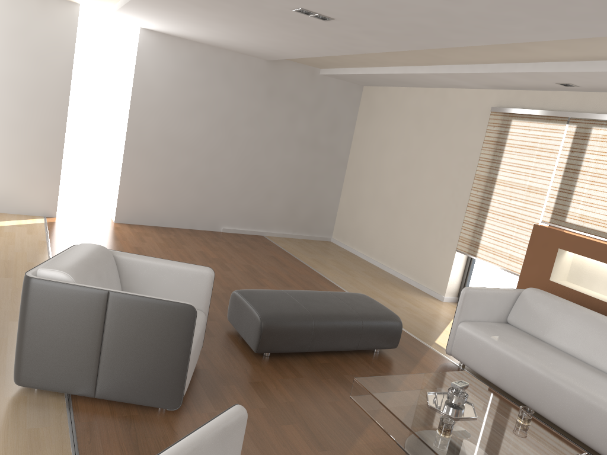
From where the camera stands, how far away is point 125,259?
3389 millimetres

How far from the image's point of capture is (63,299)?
106 inches

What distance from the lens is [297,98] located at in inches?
304

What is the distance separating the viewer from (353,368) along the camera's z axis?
12.9 feet

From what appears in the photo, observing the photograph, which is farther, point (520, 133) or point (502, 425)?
point (520, 133)

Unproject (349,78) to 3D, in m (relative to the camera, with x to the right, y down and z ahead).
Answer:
(0.66, -2.14, 7.55)

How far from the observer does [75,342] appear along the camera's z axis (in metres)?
2.74

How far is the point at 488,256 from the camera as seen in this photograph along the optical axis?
573 centimetres

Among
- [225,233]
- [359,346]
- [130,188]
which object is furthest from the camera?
[225,233]

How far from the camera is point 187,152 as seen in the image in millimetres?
7179

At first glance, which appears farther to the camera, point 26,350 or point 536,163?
point 536,163

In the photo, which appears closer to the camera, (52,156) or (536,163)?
(536,163)

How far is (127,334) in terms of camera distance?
274 cm

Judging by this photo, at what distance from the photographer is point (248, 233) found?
25.8 ft

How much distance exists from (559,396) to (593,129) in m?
2.59

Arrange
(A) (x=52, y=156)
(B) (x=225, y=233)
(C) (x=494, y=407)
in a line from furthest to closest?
(B) (x=225, y=233) > (A) (x=52, y=156) > (C) (x=494, y=407)

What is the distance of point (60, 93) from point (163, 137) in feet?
4.32

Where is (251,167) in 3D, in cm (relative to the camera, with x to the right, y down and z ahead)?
(-76, -88, 766)

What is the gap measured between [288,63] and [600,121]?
424 cm

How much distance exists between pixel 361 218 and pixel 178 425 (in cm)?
547

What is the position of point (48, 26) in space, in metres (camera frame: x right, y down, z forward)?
(-2.95, -2.32, 6.09)

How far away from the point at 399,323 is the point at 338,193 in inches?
173

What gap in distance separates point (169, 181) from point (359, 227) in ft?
9.34
